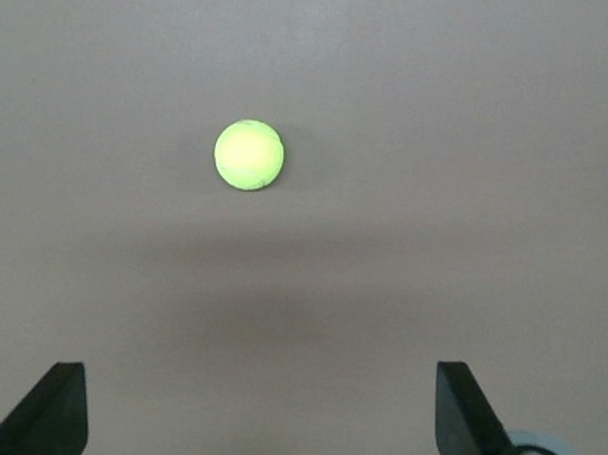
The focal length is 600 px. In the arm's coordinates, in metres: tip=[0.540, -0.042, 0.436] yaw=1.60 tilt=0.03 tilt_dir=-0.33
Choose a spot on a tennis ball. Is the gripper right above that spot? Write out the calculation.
Tennis ball: pixel (250, 155)
Going straight down, the gripper lands at: (295, 157)
Error right in the picture ≈ -0.041 m
Error up in the picture ≈ 0.009 m
Picture right, in the arm's axes = (cos(yaw), sin(yaw)) = (cos(1.60), sin(1.60)) = (-0.029, 1.000)
Picture up, in the arm's axes = (-sin(yaw), cos(yaw)) = (-1.000, -0.029)
Move = error right × picture right + error up × picture up = -0.041 × (-0.029, 1.000) + 0.009 × (-1.000, -0.029) = (-0.008, -0.041) m
Goal = tip + move = (0.540, -0.042) + (-0.008, -0.041) = (0.532, -0.083) m
Length of the move = √((-0.008)² + (-0.041)²) = 0.042 m
Lined up (within 0.02 m)? 0.042 ≥ 0.02, so no
